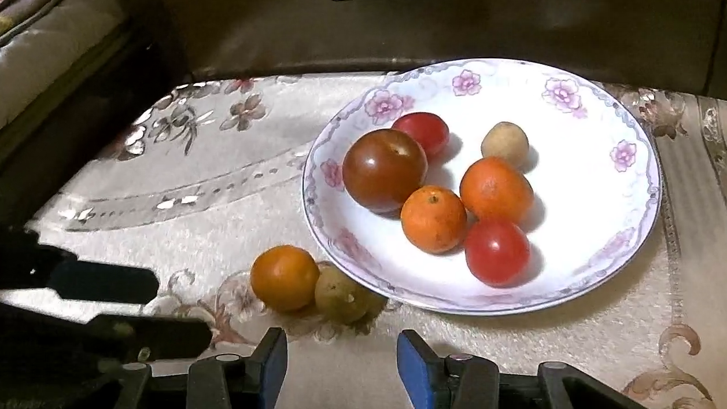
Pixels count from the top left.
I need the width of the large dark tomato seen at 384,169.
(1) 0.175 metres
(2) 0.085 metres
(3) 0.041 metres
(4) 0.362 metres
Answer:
3
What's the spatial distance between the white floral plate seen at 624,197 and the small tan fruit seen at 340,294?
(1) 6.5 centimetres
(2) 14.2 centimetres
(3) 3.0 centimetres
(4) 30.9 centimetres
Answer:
2
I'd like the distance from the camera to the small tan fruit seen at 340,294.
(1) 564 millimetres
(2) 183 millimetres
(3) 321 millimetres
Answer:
2
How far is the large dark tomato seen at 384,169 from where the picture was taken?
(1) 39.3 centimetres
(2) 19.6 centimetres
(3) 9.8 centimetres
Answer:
2
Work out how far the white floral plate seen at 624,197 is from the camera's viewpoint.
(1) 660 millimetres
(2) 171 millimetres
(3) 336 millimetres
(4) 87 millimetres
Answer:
2
